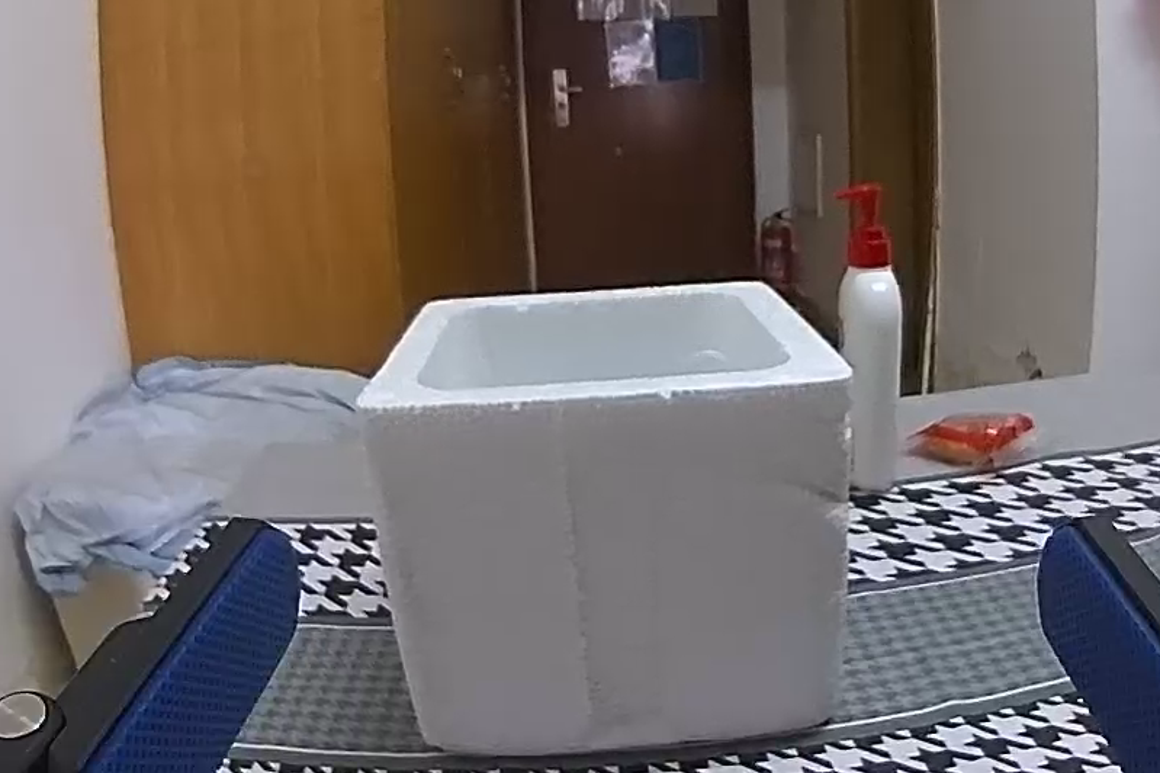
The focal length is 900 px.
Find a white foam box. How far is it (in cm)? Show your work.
Location: (610, 531)
Endpoints: (379, 535), (850, 506)
Size in the image = sqrt((850 - 379)^2 + (535 - 506)^2) = 472 px
Real size ≈ 17.6 cm
Depth = focal length * real size / size in the image = 900 * 17.6 / 472 = 33.6 cm
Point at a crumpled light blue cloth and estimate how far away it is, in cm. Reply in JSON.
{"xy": [160, 458], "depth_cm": 122.8}
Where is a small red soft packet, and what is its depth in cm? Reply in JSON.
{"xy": [976, 439], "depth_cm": 59.6}
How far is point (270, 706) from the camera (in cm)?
35.6
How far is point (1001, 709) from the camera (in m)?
0.34
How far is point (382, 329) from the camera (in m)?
1.58
